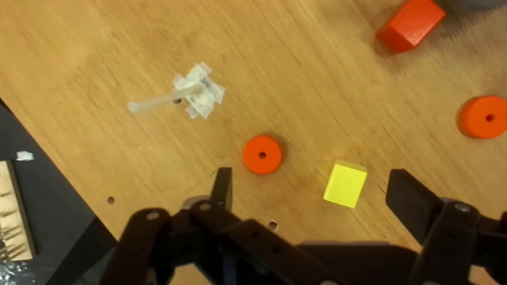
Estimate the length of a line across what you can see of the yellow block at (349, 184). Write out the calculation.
True size ≈ 2.9 cm
Opposite edges: (329, 178), (362, 189)
Size in the image = √((362 - 329)² + (189 - 178)²) = 35 px
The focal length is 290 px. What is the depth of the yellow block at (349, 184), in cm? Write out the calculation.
Depth = focal length · true size / size in the image = 290 · 2.9 / 35 = 24.0 cm
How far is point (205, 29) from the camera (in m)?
0.269
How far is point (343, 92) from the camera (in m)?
0.265
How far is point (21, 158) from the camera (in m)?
0.581
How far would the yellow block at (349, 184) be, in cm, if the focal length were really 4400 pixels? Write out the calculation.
Depth = focal length · true size / size in the image = 4400 · 2.9 / 35 = 364.6 cm
